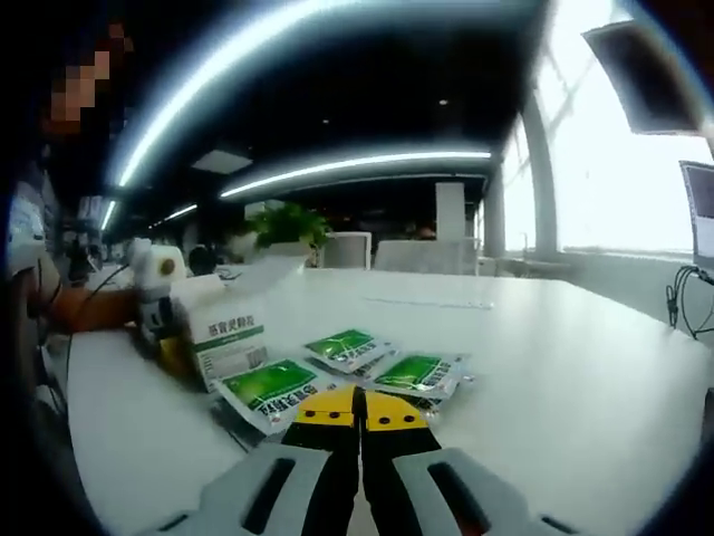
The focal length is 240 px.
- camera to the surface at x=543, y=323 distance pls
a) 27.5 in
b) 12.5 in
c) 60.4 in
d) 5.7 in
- b)
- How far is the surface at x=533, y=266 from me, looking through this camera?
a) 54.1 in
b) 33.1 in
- a)
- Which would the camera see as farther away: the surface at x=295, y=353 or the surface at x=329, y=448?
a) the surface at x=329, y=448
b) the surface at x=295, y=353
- b)
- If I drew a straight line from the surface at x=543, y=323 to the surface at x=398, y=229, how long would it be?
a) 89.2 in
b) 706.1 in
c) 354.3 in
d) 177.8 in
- d)
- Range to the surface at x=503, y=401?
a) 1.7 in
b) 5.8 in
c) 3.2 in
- b)
